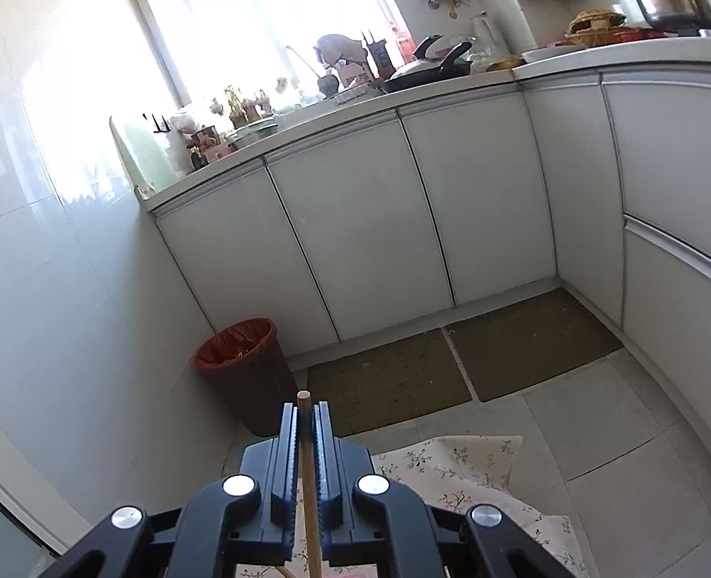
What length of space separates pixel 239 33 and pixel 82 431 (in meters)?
1.703

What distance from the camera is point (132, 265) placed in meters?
0.842

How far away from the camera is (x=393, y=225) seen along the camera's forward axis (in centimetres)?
105.8

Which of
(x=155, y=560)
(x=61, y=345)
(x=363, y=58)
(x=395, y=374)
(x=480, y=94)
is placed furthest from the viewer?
(x=363, y=58)

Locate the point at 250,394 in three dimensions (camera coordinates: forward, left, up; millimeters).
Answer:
(943, 289, -292)

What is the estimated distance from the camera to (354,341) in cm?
123.5

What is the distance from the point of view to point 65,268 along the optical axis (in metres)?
0.595

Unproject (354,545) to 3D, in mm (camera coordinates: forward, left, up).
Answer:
(62, -2, -54)

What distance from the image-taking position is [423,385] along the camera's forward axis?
1.022 meters

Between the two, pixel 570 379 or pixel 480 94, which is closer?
pixel 570 379

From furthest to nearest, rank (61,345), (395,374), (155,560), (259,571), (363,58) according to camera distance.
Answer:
(363,58)
(395,374)
(61,345)
(259,571)
(155,560)

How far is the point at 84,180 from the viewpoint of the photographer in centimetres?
71.3

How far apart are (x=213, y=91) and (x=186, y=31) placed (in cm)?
39.4

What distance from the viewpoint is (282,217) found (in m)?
1.031

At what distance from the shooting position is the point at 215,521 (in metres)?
0.059

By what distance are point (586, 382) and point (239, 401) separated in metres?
0.971

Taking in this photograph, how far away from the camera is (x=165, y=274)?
99.2cm

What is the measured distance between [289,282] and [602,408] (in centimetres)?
97.1

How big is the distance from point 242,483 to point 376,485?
0.106 feet

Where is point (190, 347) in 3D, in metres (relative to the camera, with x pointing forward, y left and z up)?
(1.002, 0.496, -0.173)

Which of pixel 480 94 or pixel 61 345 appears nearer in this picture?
pixel 61 345

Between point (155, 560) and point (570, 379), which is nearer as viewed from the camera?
point (155, 560)

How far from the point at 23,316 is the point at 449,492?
2.528 feet
